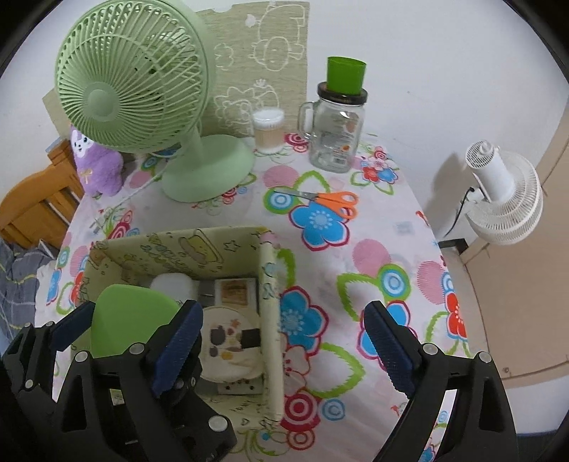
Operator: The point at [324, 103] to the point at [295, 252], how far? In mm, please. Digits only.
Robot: 210
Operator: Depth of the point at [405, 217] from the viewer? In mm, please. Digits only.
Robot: 300
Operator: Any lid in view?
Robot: yes
